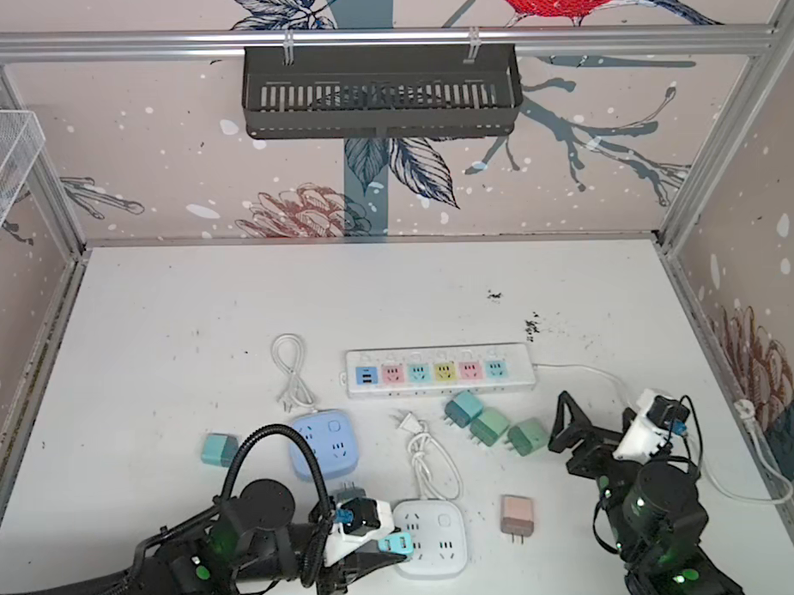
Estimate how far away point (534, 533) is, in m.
0.86
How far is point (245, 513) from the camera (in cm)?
60.7
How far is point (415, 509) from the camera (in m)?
0.87
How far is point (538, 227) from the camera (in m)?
1.27
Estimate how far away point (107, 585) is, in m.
0.55
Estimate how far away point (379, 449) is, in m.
0.95
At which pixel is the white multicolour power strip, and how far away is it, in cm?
(442, 371), 100.6 cm
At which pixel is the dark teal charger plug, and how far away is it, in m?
(465, 406), 0.969 m
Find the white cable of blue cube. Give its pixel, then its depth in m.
(288, 349), 1.065 m
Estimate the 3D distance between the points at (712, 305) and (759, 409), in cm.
20.8
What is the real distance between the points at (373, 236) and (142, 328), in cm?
48.6
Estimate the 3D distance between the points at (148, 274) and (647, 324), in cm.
92.2
